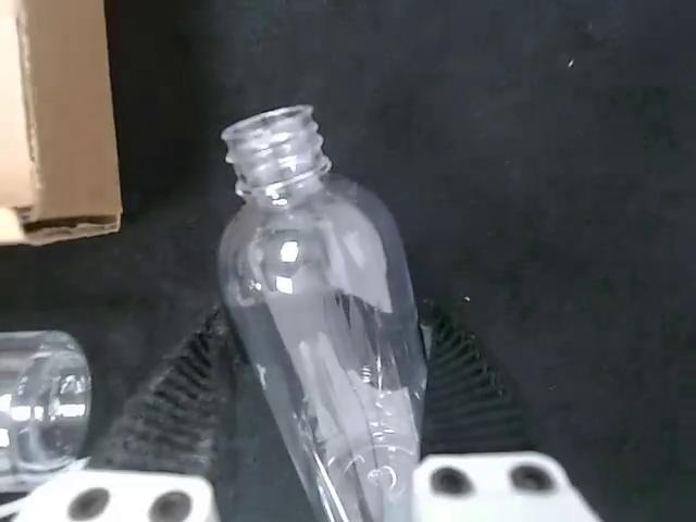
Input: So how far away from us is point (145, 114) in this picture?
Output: around 0.147 m
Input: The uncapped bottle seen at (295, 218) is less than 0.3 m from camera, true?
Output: yes
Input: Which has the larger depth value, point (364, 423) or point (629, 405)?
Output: point (629, 405)
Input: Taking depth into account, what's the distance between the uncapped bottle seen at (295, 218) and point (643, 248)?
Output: around 0.113 m
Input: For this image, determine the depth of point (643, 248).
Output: around 0.156 m
